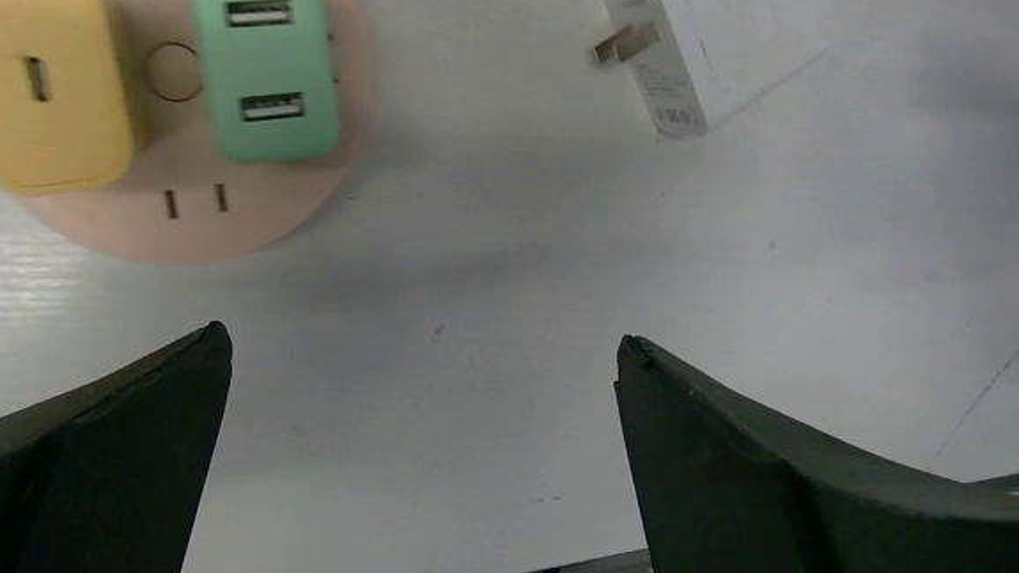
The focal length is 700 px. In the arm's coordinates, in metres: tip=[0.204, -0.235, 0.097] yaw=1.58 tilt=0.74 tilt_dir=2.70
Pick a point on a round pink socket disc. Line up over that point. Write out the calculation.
Round pink socket disc: pixel (247, 217)
Where the gripper would land: (336, 262)
Gap right in the picture ≈ -0.030 m
Gap up in the picture ≈ 0.020 m
Picture right, in the arm's axes = (cos(yaw), sin(yaw)) = (cos(1.58), sin(1.58)) = (-0.009, 1.000)
Picture up, in the arm's axes = (-sin(yaw), cos(yaw)) = (-1.000, -0.009)
Move = gap right × picture right + gap up × picture up = -0.030 × (-0.009, 1.000) + 0.020 × (-1.000, -0.009) = (-0.020, -0.030) m
Goal = tip + move = (0.204, -0.235) + (-0.020, -0.030) = (0.184, -0.265) m
Length of the move = √((-0.020)² + (-0.030)²) = 0.036 m
Already lined up (within 0.02 m)? 0.036 ≥ 0.02, so no
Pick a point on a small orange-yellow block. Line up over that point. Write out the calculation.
Small orange-yellow block: pixel (34, 73)
Where the gripper would land: (336, 262)
Gap right in the picture ≈ -0.070 m
Gap up in the picture ≈ 0.056 m
Picture right, in the arm's axes = (cos(yaw), sin(yaw)) = (cos(1.58), sin(1.58)) = (-0.009, 1.000)
Picture up, in the arm's axes = (-sin(yaw), cos(yaw)) = (-1.000, -0.009)
Move = gap right × picture right + gap up × picture up = -0.070 × (-0.009, 1.000) + 0.056 × (-1.000, -0.009) = (-0.055, -0.071) m
Goal = tip + move = (0.204, -0.235) + (-0.055, -0.071) = (0.149, -0.306) m
Length of the move = √((-0.055)² + (-0.071)²) = 0.090 m
Already lined up (within 0.02 m)? 0.090 ≥ 0.02, so no
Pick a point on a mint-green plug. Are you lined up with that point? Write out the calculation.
Mint-green plug: pixel (261, 57)
Where the gripper would land: (336, 262)
Gap right in the picture ≈ -0.029 m
Gap up in the picture ≈ 0.059 m
Picture right, in the arm's axes = (cos(yaw), sin(yaw)) = (cos(1.58), sin(1.58)) = (-0.009, 1.000)
Picture up, in the arm's axes = (-sin(yaw), cos(yaw)) = (-1.000, -0.009)
Move = gap right × picture right + gap up × picture up = -0.029 × (-0.009, 1.000) + 0.059 × (-1.000, -0.009) = (-0.059, -0.030) m
Goal = tip + move = (0.204, -0.235) + (-0.059, -0.030) = (0.145, -0.265) m
Length of the move = √((-0.059)² + (-0.030)²) = 0.066 m
Lined up (within 0.02 m)? 0.066 ≥ 0.02, so no
